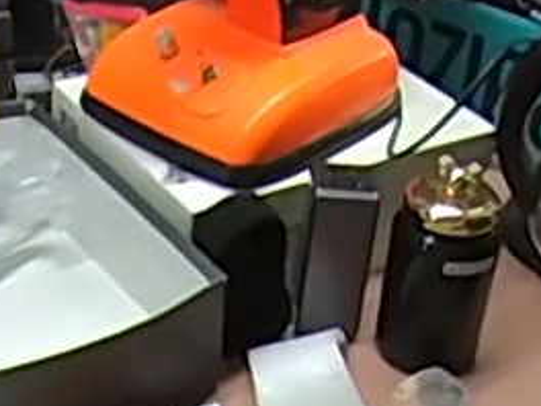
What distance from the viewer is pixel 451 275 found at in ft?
2.79

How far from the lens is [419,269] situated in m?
0.86

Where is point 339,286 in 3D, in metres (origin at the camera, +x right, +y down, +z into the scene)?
(0.050, 0.061, 0.907)

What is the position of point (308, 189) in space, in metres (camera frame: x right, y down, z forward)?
(0.027, -0.009, 0.888)

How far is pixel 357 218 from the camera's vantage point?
2.886 ft

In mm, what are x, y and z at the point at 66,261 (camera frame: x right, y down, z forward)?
(-163, 47, 989)

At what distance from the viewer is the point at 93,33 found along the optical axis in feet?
3.60

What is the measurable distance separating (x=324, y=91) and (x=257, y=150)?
8.7cm

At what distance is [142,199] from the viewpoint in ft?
2.96

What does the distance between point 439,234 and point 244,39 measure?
20.9 cm

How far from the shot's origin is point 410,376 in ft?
2.84

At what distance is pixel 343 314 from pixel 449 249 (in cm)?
11.0

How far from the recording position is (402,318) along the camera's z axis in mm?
892

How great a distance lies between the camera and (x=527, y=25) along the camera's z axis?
110.2 centimetres

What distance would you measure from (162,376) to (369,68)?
301 mm

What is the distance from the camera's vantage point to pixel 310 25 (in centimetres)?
92.7
